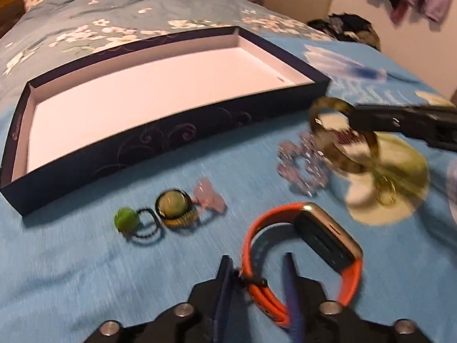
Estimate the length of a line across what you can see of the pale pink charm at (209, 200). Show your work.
Actual span ≈ 2.3 cm
Edge pixels: (196, 183), (220, 213)
Apparent span = √((220 − 196)² + (213 − 183)²) = 38 px
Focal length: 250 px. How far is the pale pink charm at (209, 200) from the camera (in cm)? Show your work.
Depth = focal length × actual span / apparent span = 250 × 2.3 / 38 = 15.1 cm
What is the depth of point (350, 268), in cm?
12.7
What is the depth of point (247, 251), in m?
0.126
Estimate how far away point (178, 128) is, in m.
0.163
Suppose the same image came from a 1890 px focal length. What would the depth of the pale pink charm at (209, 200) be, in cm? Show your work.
Depth = focal length × actual span / apparent span = 1890 × 2.3 / 38 = 114.4 cm
